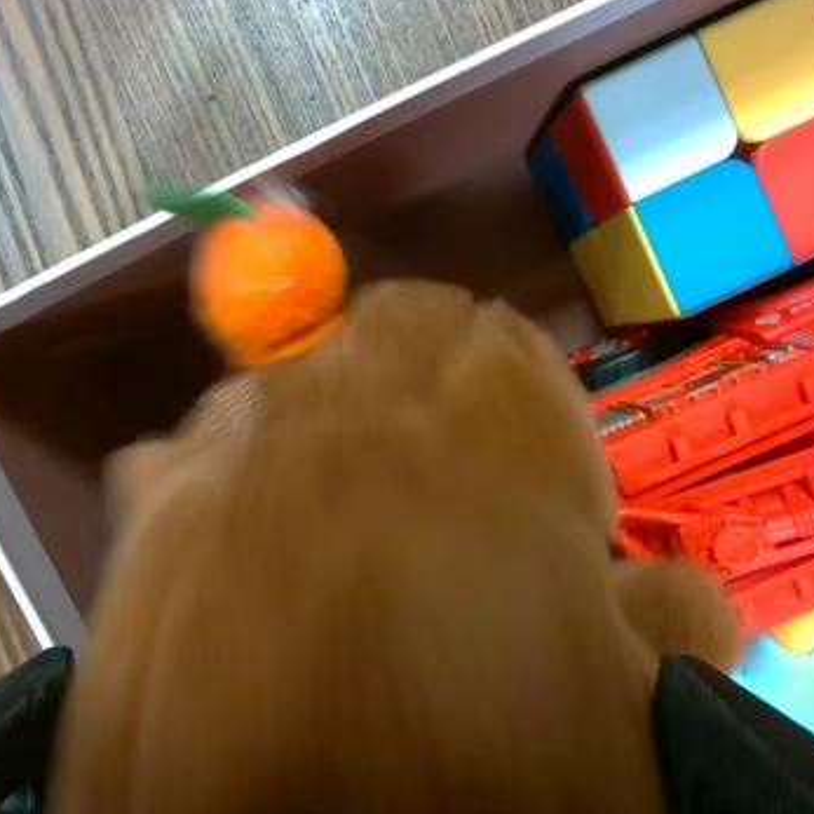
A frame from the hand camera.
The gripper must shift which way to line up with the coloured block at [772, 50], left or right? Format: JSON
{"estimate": "right"}

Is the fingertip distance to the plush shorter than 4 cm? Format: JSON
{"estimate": true}

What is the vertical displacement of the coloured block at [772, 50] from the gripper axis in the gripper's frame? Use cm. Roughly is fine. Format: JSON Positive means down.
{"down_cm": -7}

